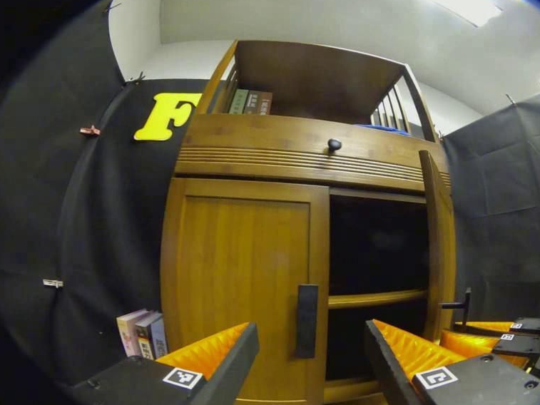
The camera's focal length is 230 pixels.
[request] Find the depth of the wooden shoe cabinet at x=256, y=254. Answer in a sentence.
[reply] The distance between the lens and the wooden shoe cabinet at x=256, y=254 is 35.9 cm.
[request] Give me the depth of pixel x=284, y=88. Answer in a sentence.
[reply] Pixel x=284, y=88 appears at a camera distance of 79.3 cm.
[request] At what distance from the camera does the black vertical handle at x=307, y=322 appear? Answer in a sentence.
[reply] Looking through the camera, the black vertical handle at x=307, y=322 is about 29.8 cm away.
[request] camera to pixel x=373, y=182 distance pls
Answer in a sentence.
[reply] The distance from the camera to pixel x=373, y=182 is 38.3 cm.
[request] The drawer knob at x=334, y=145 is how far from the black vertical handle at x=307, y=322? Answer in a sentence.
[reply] Taking depth into account, the black vertical handle at x=307, y=322 and the drawer knob at x=334, y=145 are 34.3 cm apart.
